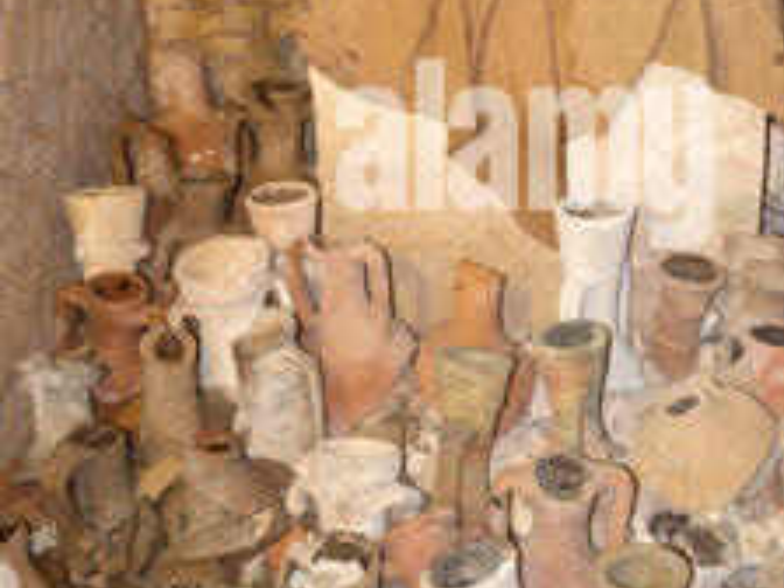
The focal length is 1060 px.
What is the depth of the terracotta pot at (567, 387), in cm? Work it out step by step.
Endpoints: (579, 320), (573, 452)
True size ≈ 31.5 cm
Size in the image = sqrt((579 - 573)^2 + (452 - 320)^2) = 132 px
Depth = focal length * true size / size in the image = 1060 * 31.5 / 132 = 253.0 cm
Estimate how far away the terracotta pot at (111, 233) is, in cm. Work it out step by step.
Endpoints: (104, 185), (104, 276)
True size ≈ 27.4 cm
Size in the image = 276 - 185 = 91 px
Depth = focal length * true size / size in the image = 1060 * 27.4 / 91 = 319.2 cm
